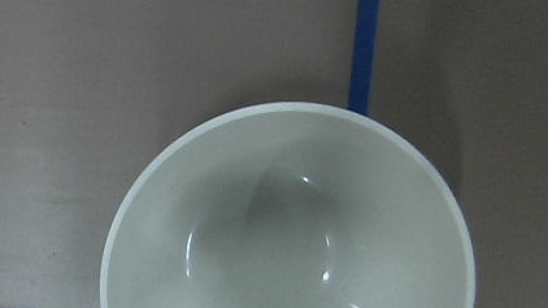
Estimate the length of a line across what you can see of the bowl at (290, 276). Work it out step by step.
Real size ≈ 15.5 cm
Edge pixels: (100, 285), (474, 285)
Apparent size = 474 - 100 = 374 px
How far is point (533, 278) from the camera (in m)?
0.309
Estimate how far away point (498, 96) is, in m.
0.285
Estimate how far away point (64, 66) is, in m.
0.286
